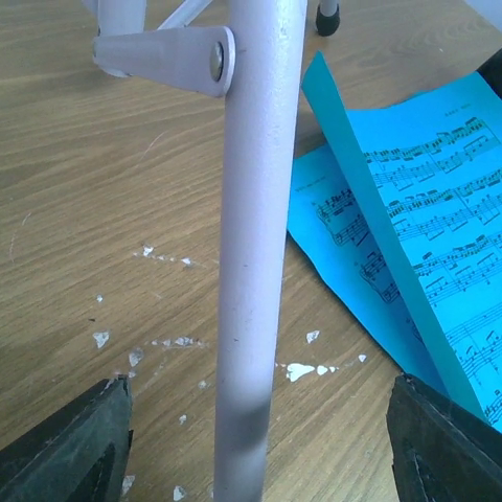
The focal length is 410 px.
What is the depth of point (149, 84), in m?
0.242
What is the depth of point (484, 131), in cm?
29.3
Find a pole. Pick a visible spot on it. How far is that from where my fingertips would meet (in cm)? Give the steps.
Where the fingertips would meet: at (258, 402), depth: about 9.5 cm
Pole: at (268, 28), depth: about 6.0 cm
Ahead = object depth - fingertip depth = 6.0 - 9.5 = -3.5 cm
Right of the fingertips: about 0.1 cm
Down from the fingertips: about -6.8 cm
Total distance = sqrt(ahead^2 + right^2 + down^2) = sqrt((-3.5)^2 + 0.1^2 + (-6.8)^2) = 7.6 cm
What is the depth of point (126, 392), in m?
0.093
